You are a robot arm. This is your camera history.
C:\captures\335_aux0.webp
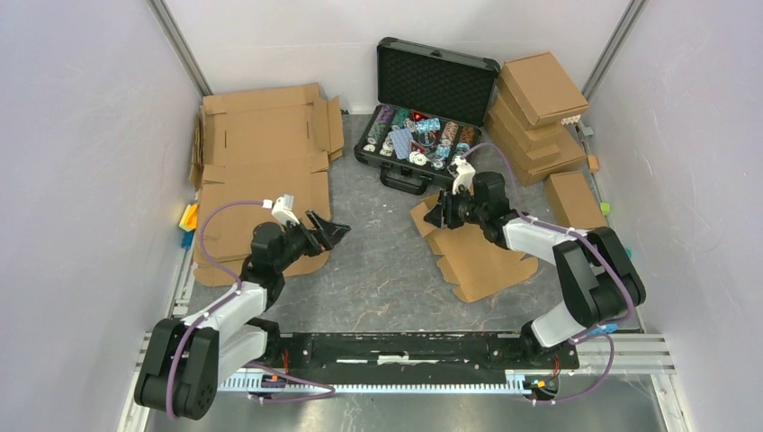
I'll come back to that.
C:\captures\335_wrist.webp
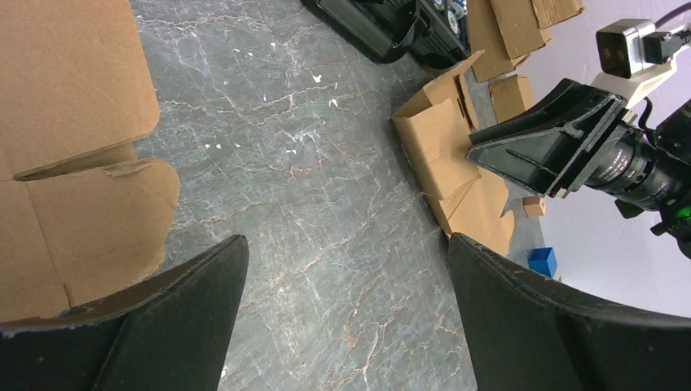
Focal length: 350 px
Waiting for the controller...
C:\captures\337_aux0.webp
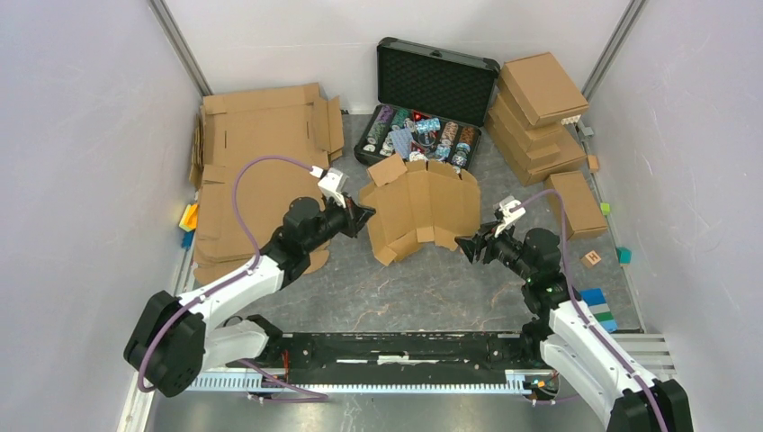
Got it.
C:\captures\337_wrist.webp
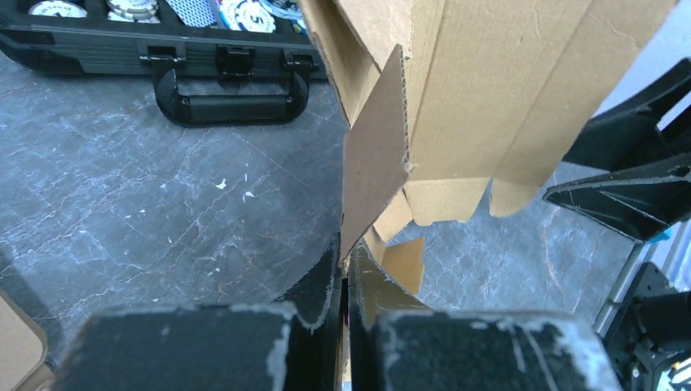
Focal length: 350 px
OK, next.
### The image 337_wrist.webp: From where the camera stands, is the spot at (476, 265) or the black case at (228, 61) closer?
Between the spot at (476, 265) and the black case at (228, 61), the lens is nearest to the black case at (228, 61).

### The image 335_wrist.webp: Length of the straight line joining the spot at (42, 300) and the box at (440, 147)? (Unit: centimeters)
Measured in 3D, the distance from the spot at (42, 300) to the box at (440, 147) is 30.1 cm.

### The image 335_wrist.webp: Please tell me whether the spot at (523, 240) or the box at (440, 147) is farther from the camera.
Given the spot at (523, 240) and the box at (440, 147), the farther one from the lens is the spot at (523, 240).

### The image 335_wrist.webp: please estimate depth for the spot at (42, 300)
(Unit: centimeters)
The camera is separated from the spot at (42, 300) by 13.0 cm.

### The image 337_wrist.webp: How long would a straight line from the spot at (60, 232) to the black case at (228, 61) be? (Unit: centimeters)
The direct distance between the spot at (60, 232) and the black case at (228, 61) works out to 18.7 cm.

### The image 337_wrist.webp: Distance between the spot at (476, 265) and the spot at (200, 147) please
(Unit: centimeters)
Going straight from the spot at (476, 265) to the spot at (200, 147) covers 30.2 cm.

